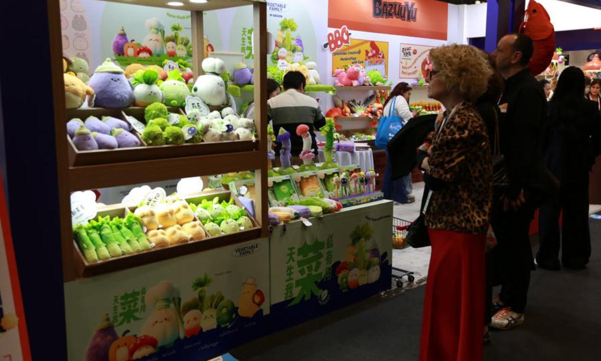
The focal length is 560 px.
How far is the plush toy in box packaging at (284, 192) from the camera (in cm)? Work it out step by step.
Edges: (268, 196), (301, 196)
Actual size ≈ 23.1 cm
Size in the image = 301 − 268 = 33 px
Distance from the camera = focal length × actual size / size in the image = 560 × 23.1 / 33 = 392.0 cm
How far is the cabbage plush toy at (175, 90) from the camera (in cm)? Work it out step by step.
Edges: (175, 68), (175, 106)
Actual size ≈ 23.0 cm
Size in the image = 106 − 68 = 38 px
Distance from the camera = focal length × actual size / size in the image = 560 × 23.0 / 38 = 338.9 cm
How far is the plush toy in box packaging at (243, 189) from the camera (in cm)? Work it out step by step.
Edges: (228, 188), (255, 188)
Actual size ≈ 17.4 cm
Size in the image = 255 − 228 = 27 px
Distance from the camera = focal length × actual size / size in the image = 560 × 17.4 / 27 = 360.9 cm
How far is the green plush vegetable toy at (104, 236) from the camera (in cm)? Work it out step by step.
Edges: (99, 217), (115, 257)
Actual size ≈ 22.0 cm
Size in the image = √((115 − 99)² + (257 − 217)²) = 43 px
Distance from the camera = focal length × actual size / size in the image = 560 × 22.0 / 43 = 286.5 cm
